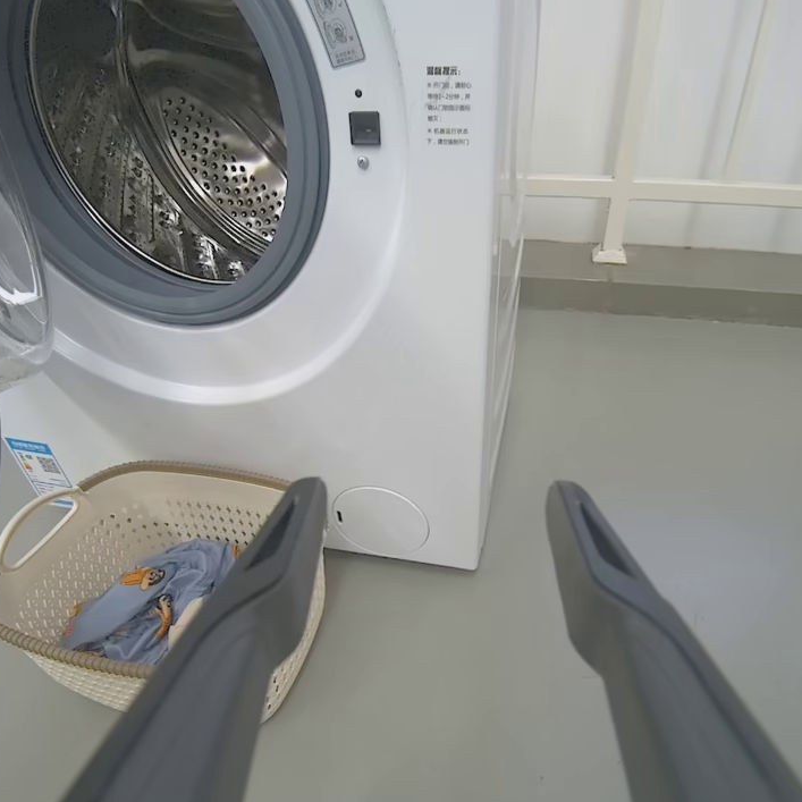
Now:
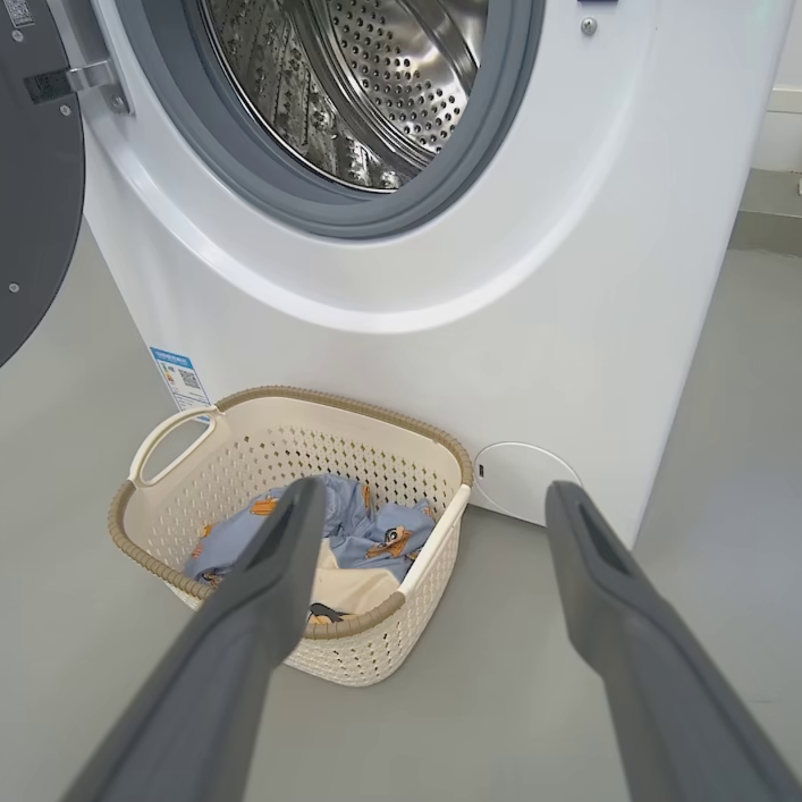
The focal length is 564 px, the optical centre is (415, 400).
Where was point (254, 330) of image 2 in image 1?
[114, 412]
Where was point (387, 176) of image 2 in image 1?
[233, 265]
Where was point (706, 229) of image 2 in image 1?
[469, 304]
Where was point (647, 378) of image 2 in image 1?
[452, 420]
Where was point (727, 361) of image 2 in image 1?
[548, 402]
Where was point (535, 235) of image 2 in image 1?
[351, 314]
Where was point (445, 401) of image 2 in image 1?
[297, 458]
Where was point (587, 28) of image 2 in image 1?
[362, 164]
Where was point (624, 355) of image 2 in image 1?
[432, 403]
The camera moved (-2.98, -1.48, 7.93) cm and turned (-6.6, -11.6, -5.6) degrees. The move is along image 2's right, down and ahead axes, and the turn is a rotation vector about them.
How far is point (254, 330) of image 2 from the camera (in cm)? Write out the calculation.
Match in image 1: (114, 412)
Lens distortion: small
With the camera's turn undone = (114, 412) rotated by (6.6, 11.6, 5.6) degrees = (250, 326)
Parallax in x = 250 − 254 = -4 px, too small to triangulate
Estimated depth ≈ 54.5 cm
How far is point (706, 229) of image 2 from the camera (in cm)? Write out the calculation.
Match in image 1: (469, 304)
Lens distortion: small
With the camera's turn undone = (469, 304) rotated by (6.6, 11.6, 5.6) degrees = (605, 242)
Parallax in x = 605 − 706 = -101 px
Pixels from centre = 605 − 415 = 190 px
Depth = (focal length × move right − pixels from centre × move ahead) / parallax = (564 × (-2.98) − 190 × 7.93) / (-101) = (-1680.72 − 1506.7) / (-101) = -3187.42 / (-101) = 31.6 cm
